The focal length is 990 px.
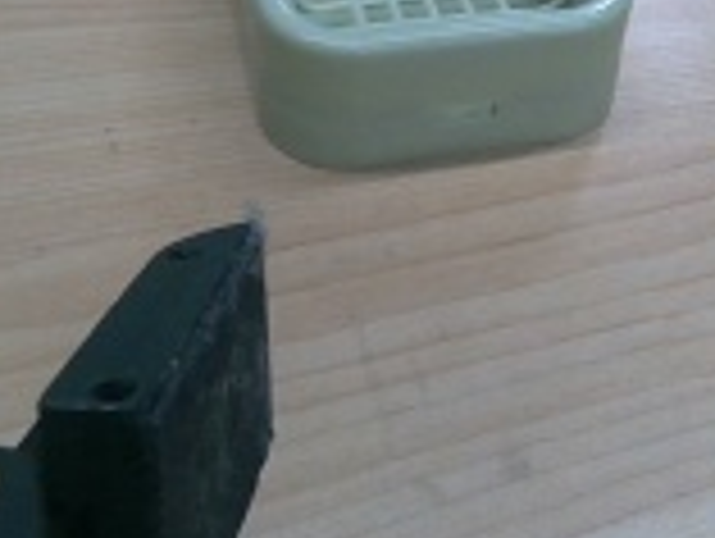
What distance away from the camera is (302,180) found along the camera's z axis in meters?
0.221

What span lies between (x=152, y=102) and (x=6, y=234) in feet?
0.155

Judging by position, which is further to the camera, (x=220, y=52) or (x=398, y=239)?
(x=220, y=52)

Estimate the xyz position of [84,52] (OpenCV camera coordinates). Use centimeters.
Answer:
(-6.6, -5.3, 24.4)

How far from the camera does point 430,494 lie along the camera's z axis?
17.6 centimetres

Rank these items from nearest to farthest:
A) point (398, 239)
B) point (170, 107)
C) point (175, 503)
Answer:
point (175, 503) < point (398, 239) < point (170, 107)

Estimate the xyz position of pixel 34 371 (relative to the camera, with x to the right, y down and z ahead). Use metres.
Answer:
(-0.060, 0.019, 0.191)

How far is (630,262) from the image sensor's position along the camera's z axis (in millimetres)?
208

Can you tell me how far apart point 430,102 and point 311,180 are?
1.26 inches

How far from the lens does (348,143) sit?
21.6 cm

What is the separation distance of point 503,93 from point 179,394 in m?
0.151

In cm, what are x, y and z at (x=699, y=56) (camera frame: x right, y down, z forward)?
(8.9, -5.5, 25.0)

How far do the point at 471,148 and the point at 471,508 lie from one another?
0.084m

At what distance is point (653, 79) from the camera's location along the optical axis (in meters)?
0.243

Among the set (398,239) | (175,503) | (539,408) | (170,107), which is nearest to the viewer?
(175,503)

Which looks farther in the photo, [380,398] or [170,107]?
[170,107]

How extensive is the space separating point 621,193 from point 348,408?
0.268ft

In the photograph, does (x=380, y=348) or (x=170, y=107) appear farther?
(x=170, y=107)

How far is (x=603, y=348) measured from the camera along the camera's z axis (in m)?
0.195

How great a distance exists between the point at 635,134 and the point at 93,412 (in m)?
0.186

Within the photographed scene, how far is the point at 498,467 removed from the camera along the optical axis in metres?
0.179

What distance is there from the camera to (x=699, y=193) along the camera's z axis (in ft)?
0.722

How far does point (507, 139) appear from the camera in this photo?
0.222m
